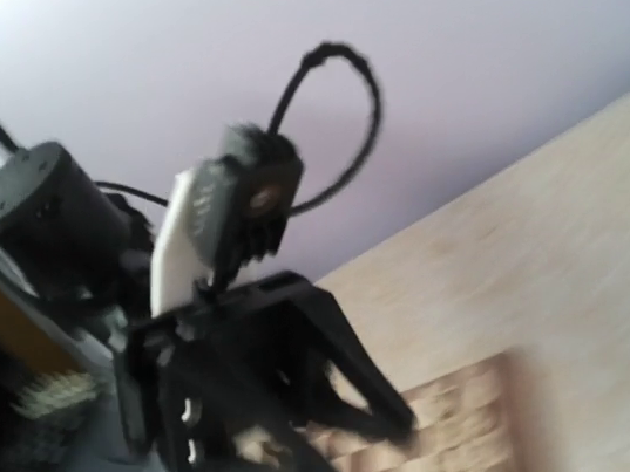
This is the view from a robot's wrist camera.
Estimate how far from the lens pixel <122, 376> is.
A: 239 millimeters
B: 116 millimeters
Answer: A
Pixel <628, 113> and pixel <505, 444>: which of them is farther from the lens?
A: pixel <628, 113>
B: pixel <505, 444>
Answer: A
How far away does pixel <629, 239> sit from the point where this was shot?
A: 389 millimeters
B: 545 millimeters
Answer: B
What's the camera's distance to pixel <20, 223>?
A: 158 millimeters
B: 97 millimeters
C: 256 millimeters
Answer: C
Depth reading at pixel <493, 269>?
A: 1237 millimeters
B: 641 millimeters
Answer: B
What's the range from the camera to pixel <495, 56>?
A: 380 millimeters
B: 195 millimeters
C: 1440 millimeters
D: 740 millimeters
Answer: D
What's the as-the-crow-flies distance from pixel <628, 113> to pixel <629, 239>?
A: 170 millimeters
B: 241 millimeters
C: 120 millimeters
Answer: B
